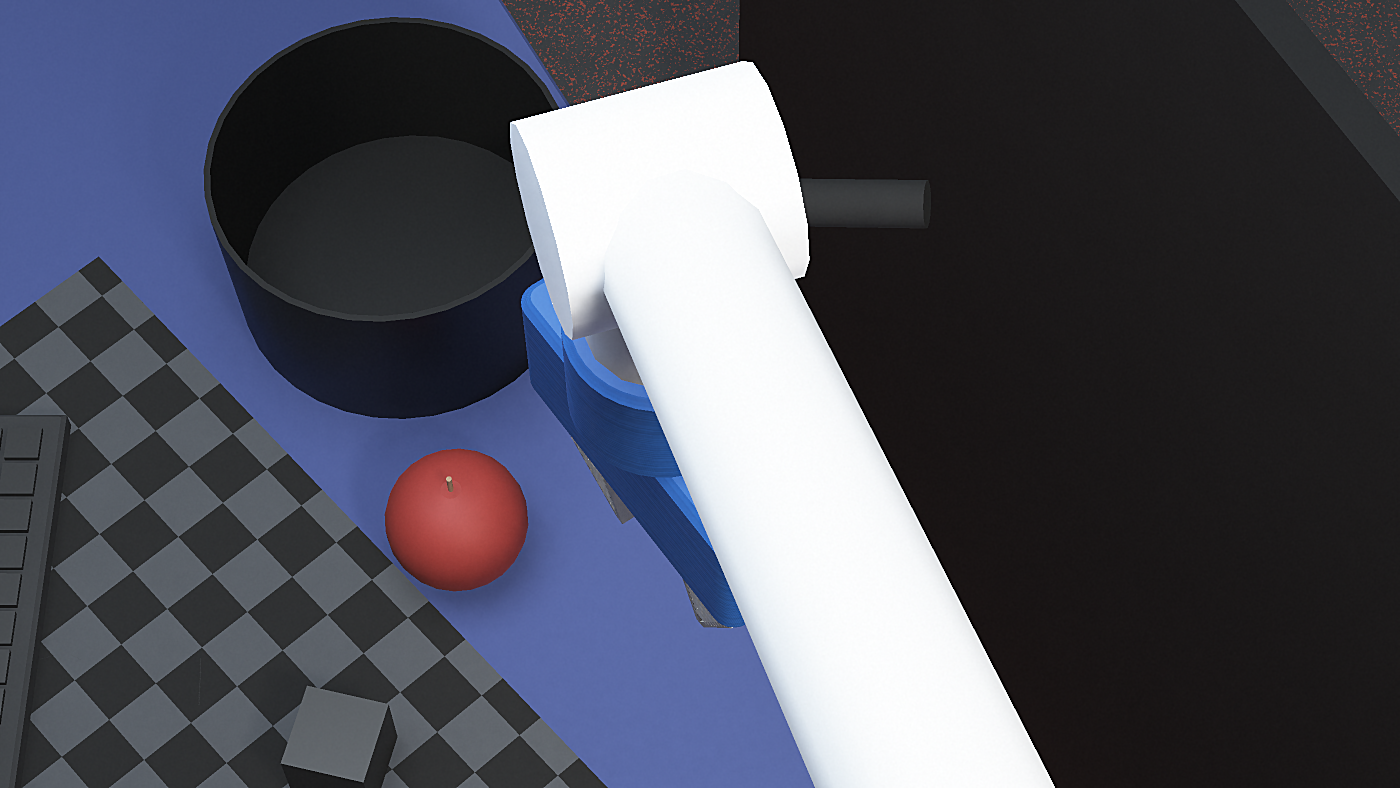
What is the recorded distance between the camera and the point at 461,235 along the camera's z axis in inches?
53.24

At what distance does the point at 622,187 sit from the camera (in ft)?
2.577

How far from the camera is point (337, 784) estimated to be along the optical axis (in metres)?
1.185

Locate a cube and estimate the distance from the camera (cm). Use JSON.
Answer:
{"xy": [339, 742], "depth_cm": 118.4}

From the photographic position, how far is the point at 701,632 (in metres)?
1.250

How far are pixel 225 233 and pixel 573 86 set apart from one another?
122.6cm

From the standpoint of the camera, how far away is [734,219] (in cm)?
77.4

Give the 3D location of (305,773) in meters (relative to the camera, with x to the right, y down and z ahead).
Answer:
(-0.171, 0.165, 1.183)

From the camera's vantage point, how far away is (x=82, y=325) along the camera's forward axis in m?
1.332

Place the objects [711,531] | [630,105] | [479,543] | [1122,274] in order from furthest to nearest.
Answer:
[1122,274], [479,543], [630,105], [711,531]

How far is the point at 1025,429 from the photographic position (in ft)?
5.706

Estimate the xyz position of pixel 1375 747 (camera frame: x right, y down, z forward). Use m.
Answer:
(0.362, 0.190, 1.463)

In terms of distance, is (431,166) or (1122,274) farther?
(1122,274)

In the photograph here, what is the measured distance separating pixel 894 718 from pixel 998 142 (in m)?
0.970

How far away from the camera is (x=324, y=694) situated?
1195mm

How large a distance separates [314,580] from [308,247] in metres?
0.181

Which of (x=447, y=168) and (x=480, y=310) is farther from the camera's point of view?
(x=447, y=168)

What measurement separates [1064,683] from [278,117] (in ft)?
2.642
